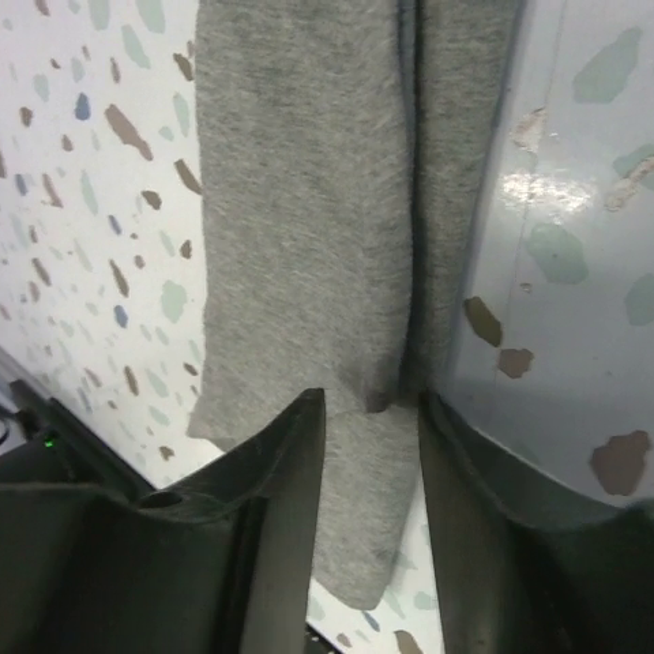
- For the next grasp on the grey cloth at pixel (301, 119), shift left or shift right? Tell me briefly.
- Confirmed: left.
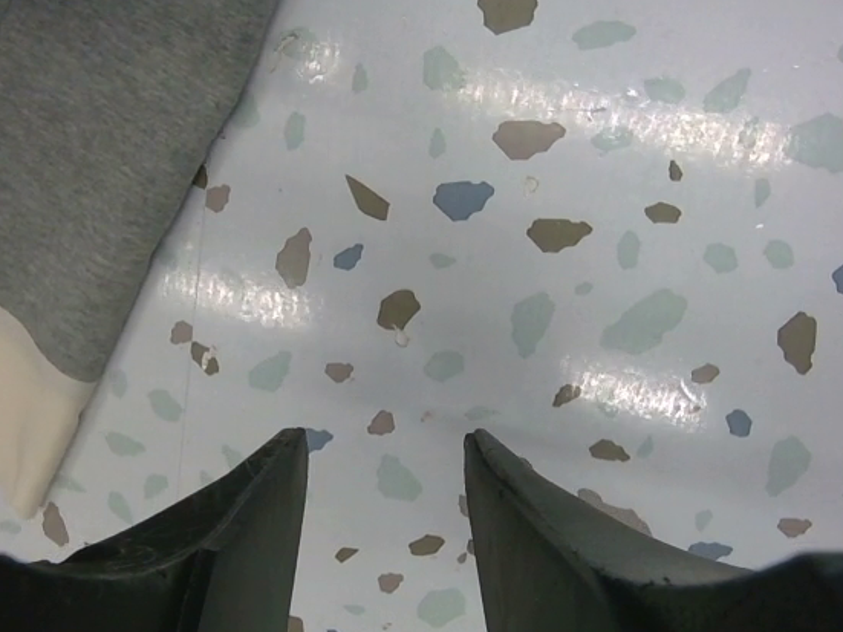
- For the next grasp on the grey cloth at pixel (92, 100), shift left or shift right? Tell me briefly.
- Confirmed: left.
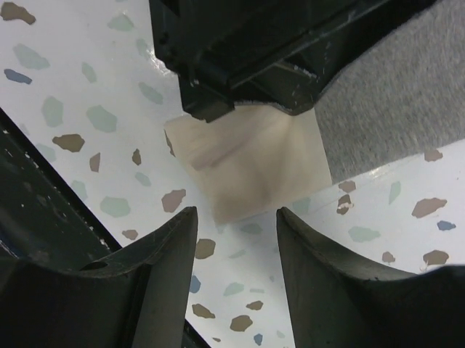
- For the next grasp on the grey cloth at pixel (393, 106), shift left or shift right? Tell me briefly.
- Confirmed: right.
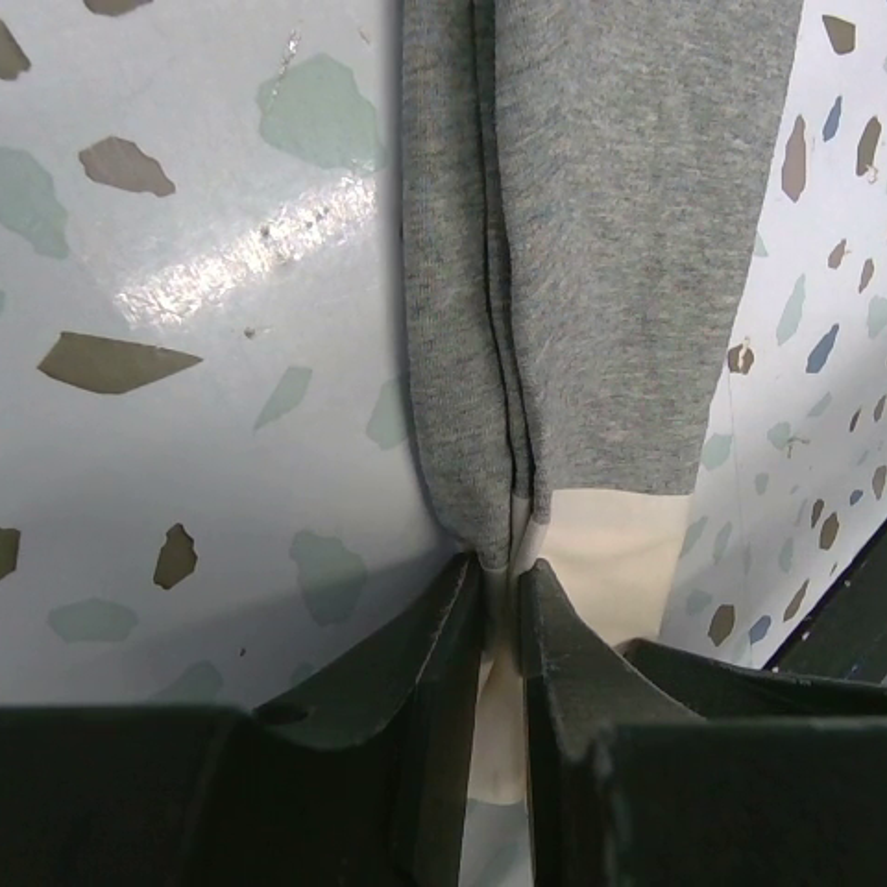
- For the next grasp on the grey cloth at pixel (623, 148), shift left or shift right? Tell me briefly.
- Confirmed: right.
